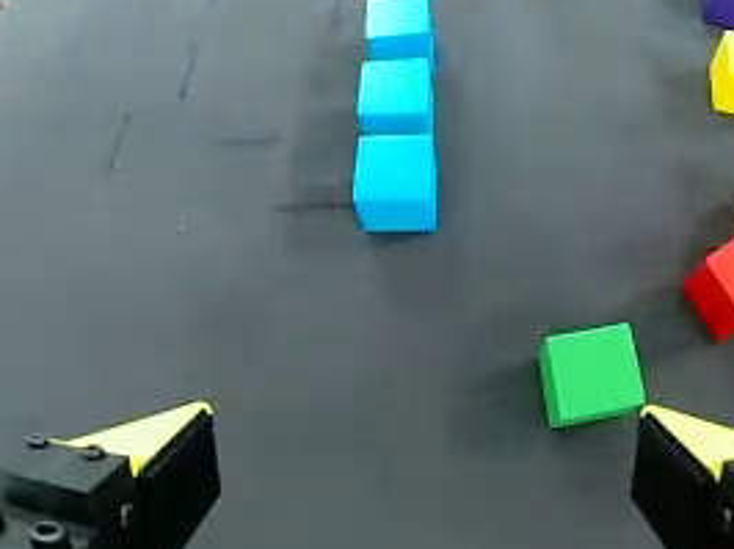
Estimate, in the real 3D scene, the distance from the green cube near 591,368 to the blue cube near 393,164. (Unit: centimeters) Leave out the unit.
11
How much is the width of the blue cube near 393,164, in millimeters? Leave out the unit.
32
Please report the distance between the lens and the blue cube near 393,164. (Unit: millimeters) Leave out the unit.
230
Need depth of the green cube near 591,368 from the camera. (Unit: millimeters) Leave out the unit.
186
